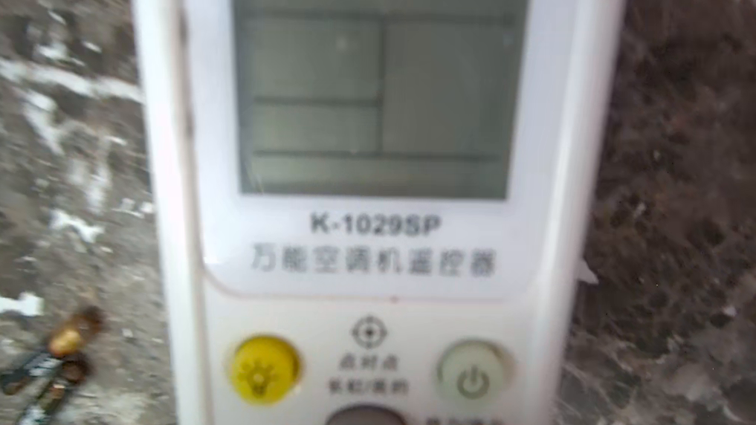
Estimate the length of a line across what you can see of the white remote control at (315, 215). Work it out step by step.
Physical size ≈ 4.7 cm
Opposite edges: (157, 215), (587, 215)
Size in the image = 587 − 157 = 430 px
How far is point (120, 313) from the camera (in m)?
0.179
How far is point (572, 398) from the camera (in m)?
0.148
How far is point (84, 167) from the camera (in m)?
0.175
